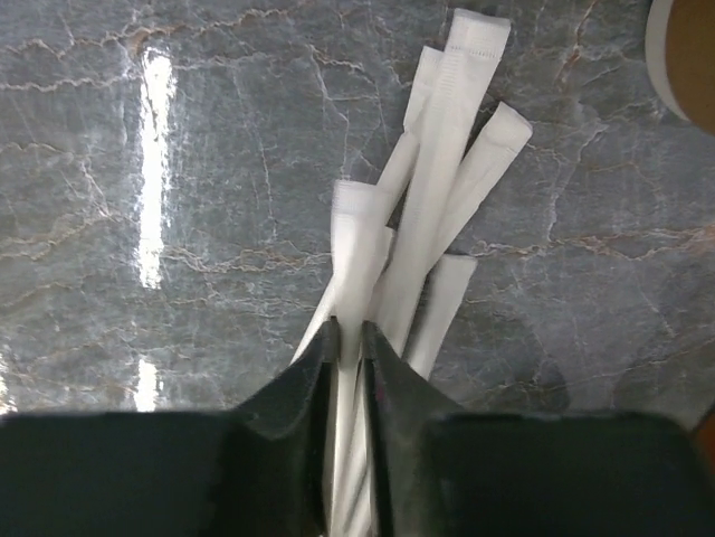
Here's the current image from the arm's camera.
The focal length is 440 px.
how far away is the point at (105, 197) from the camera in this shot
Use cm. 13.6cm.
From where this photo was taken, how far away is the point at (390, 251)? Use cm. 14.4cm.
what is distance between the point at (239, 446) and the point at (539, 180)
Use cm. 12.9cm.
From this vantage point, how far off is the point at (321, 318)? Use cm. 15.6cm.
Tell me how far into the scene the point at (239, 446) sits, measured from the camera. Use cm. 4.0cm.
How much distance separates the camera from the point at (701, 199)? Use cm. 14.4cm.
